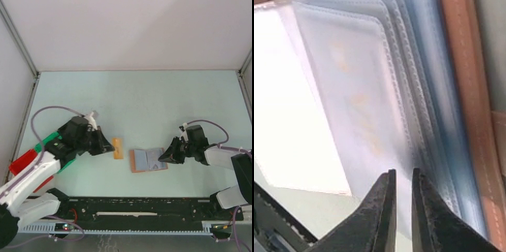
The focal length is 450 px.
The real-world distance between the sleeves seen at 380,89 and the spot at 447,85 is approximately 0.03 m.
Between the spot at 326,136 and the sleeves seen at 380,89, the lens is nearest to the sleeves seen at 380,89.
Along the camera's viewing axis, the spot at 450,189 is 0.14 m out.
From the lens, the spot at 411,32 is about 0.12 m away.
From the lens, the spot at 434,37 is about 0.12 m away.
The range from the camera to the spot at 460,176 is 0.14 m.
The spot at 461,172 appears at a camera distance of 0.14 m.
